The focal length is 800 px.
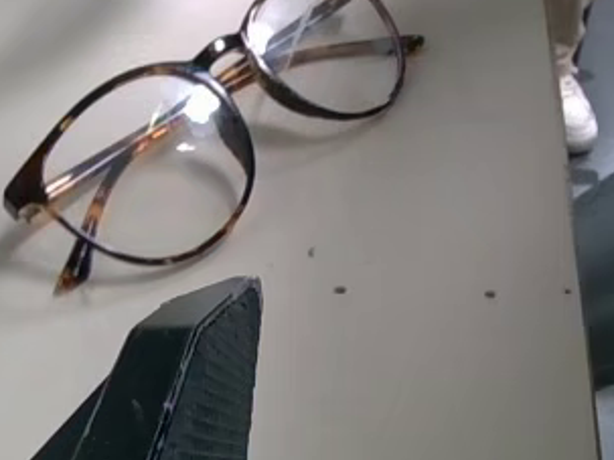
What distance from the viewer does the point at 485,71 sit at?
23.9cm

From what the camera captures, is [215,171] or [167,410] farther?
[215,171]

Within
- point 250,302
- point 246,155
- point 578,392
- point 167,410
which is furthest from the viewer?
point 246,155

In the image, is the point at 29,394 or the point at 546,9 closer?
the point at 29,394

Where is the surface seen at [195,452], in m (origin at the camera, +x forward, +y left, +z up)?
(0.075, 0.010, -0.021)

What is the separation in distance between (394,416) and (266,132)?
0.093 m

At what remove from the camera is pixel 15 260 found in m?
0.205

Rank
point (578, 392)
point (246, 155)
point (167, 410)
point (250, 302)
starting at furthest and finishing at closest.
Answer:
point (246, 155), point (578, 392), point (250, 302), point (167, 410)

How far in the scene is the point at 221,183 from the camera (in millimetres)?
217

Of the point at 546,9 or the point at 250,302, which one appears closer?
the point at 250,302

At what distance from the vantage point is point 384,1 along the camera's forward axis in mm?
263

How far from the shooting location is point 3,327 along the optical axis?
193mm

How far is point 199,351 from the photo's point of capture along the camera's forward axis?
0.081 m

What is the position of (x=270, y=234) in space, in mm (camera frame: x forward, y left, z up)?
(205, 9, -1)

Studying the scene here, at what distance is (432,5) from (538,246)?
0.335 feet

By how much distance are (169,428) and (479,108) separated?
0.178 metres

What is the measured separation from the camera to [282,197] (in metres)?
0.212

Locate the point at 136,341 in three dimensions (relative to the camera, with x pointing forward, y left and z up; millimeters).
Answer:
(81, 17, -11)

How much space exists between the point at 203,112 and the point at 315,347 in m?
0.085

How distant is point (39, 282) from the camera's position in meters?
0.201

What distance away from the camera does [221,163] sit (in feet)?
0.726

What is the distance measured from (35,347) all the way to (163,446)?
131 millimetres

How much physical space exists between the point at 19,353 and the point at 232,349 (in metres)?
0.113
